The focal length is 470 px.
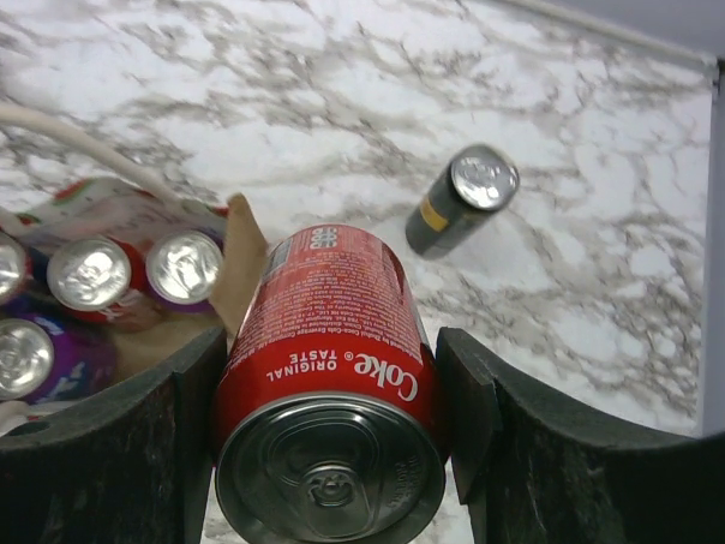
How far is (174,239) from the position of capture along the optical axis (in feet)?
1.112

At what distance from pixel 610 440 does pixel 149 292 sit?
35.0cm

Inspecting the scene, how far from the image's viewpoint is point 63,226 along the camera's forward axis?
33.4 cm

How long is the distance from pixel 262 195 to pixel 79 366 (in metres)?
0.230

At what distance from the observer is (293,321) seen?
12.1 cm

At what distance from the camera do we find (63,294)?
32.3cm

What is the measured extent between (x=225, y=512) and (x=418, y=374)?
0.186ft

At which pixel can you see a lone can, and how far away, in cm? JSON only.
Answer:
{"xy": [463, 201], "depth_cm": 36.0}

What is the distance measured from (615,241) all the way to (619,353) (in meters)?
0.127

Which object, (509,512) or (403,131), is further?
(403,131)

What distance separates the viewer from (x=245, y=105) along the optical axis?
0.500 meters

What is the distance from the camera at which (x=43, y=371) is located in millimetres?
313

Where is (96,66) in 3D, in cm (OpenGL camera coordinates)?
(-27.3, 21.1, -48.0)

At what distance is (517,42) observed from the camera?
1.889ft

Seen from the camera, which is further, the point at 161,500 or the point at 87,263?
the point at 87,263

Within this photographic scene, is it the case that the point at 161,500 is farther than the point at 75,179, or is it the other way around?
the point at 75,179

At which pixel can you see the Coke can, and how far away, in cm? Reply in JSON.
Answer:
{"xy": [329, 390], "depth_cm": 10.2}

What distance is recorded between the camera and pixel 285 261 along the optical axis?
16.4 cm

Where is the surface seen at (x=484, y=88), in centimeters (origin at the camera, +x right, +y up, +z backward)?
(14.2, 21.4, -55.4)
